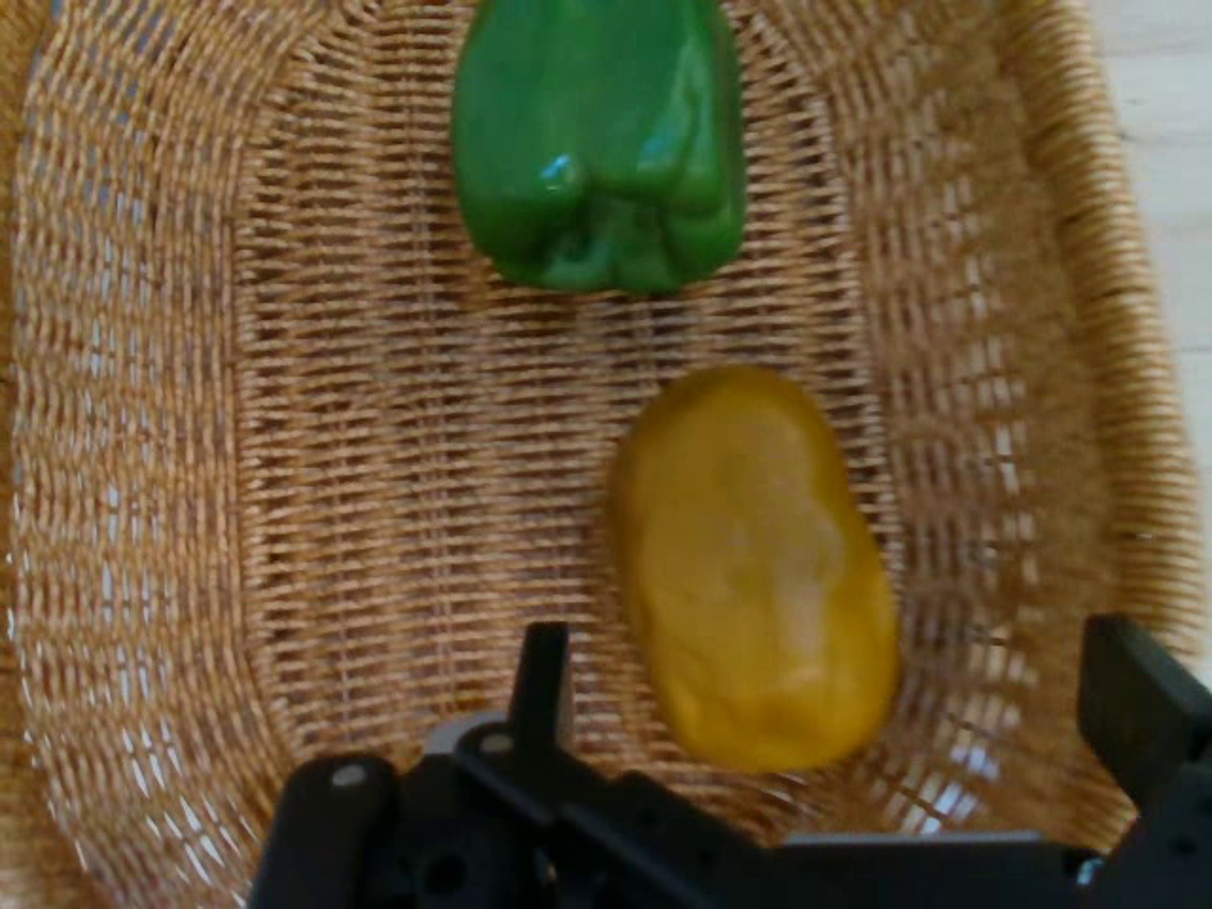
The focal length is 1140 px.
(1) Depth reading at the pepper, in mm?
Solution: 256 millimeters
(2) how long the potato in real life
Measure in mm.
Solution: 91 millimeters
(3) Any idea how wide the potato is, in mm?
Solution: 56 millimeters
